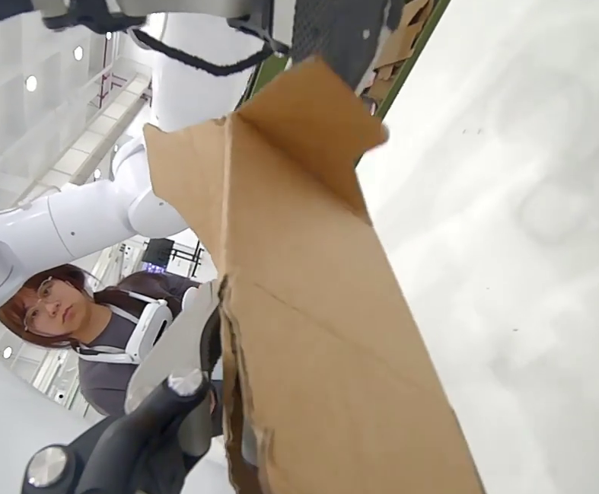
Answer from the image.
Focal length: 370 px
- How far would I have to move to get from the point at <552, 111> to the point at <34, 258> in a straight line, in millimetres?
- 592 mm.
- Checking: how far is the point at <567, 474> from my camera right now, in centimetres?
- 21.1 cm.
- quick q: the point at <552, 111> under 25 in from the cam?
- Yep.
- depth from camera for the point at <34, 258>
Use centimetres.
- 45.2 cm.
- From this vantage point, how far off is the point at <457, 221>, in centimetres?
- 37.3 cm.
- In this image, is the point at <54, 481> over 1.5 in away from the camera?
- Yep.
